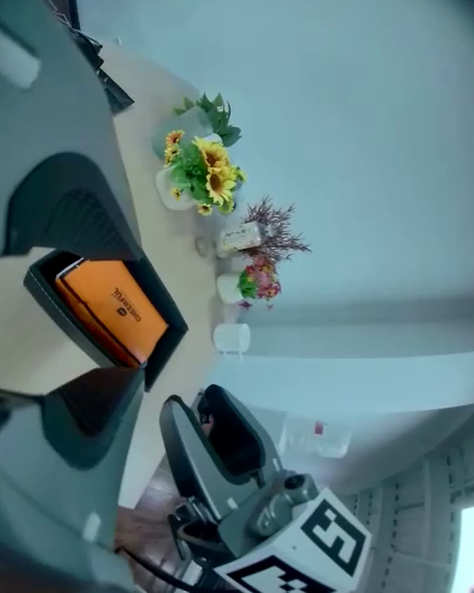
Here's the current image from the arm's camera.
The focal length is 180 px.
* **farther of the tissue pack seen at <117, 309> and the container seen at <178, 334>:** container
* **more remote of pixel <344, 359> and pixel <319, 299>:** pixel <319, 299>
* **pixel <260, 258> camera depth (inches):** 20.0
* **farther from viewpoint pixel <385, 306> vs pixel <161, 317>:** pixel <385, 306>
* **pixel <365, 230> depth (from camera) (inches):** 27.2
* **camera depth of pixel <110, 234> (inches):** 2.4
